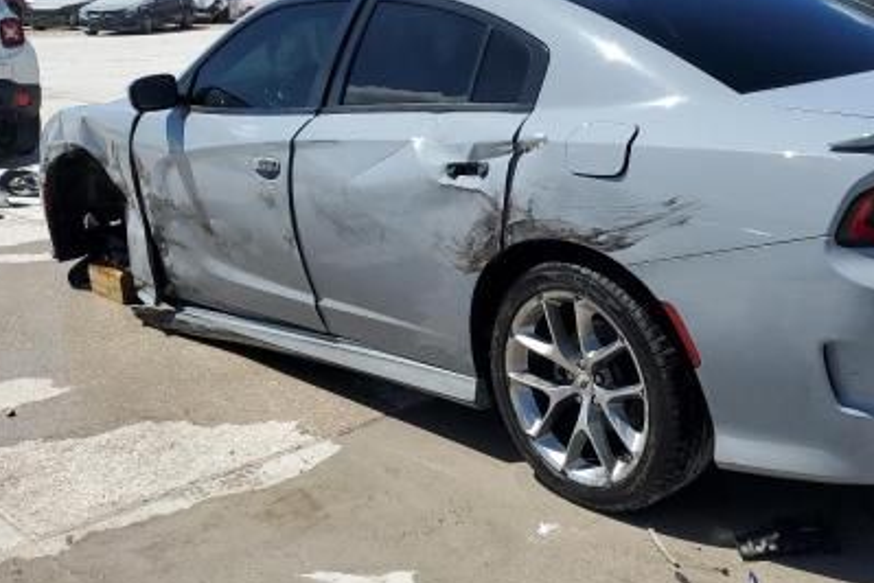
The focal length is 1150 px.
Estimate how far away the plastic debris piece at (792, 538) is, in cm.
315.8
